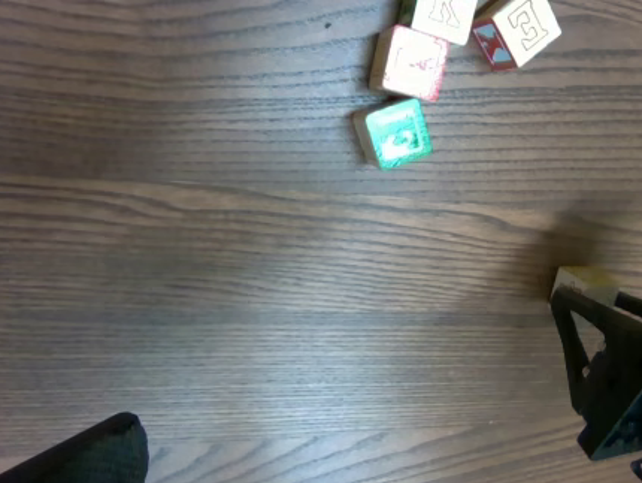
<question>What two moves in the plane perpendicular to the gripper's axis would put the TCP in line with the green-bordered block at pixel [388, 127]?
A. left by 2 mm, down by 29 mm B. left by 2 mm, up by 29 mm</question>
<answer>B.</answer>
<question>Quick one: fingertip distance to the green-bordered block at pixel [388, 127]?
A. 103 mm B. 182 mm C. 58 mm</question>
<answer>B.</answer>
